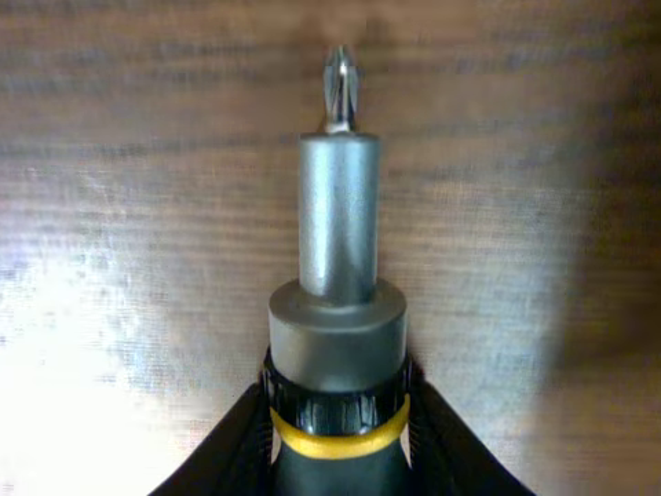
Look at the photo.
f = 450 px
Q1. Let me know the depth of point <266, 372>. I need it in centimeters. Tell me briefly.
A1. Close to 7.4 centimetres.

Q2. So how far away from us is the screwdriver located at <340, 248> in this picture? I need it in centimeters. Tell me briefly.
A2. It's 6.5 centimetres away.

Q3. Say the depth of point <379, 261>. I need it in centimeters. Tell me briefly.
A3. Somewhere near 8.2 centimetres.

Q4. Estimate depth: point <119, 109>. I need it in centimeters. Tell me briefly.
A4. About 7.2 centimetres.

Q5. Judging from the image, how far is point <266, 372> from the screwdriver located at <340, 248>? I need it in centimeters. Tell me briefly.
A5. I get 2.6 centimetres.

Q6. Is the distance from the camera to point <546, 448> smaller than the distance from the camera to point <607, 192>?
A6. no

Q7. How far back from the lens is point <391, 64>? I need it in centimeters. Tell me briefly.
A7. Point <391, 64> sits about 6.7 centimetres away.

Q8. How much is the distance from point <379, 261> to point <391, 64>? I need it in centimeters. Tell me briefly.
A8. About 3.4 centimetres apart.

